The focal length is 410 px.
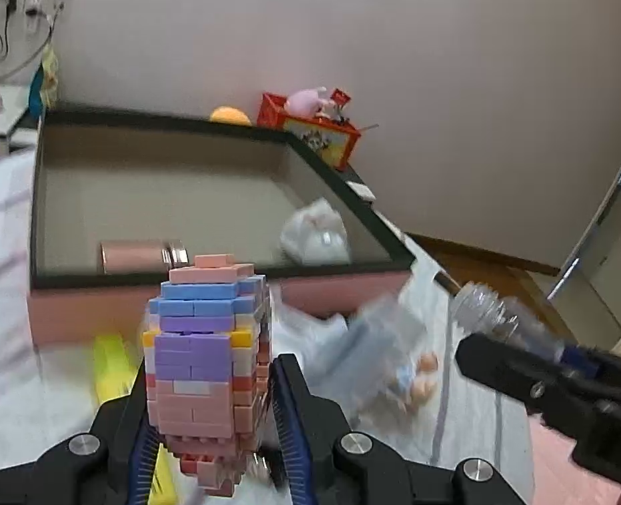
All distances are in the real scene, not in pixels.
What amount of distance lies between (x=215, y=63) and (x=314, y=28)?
0.384 m

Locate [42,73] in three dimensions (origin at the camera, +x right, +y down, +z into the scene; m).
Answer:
(-0.758, -0.546, 0.938)

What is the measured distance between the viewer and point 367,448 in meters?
0.077

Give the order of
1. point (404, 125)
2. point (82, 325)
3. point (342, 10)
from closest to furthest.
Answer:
point (82, 325) < point (342, 10) < point (404, 125)

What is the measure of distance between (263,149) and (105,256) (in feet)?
0.938

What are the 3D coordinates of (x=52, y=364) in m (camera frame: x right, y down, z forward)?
(-0.139, 0.063, 0.188)

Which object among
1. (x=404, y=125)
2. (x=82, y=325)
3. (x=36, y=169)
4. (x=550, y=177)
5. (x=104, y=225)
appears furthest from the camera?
(x=550, y=177)

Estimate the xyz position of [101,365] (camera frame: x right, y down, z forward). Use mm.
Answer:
(-110, 62, 193)

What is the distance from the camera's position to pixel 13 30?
0.940m

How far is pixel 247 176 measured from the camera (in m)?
0.452

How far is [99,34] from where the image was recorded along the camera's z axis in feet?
3.578

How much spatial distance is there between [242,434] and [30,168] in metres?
0.362

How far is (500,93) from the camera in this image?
1.763m

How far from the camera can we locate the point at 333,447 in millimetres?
77

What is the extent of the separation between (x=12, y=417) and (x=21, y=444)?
0.017m

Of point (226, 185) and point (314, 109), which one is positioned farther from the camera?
point (314, 109)

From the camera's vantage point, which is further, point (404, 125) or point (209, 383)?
point (404, 125)

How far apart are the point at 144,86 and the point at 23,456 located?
54.33 inches

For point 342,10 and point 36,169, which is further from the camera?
point 342,10

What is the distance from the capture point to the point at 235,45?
4.228ft

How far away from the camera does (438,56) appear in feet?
5.105

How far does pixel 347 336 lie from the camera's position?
186 mm

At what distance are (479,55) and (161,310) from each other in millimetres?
1955
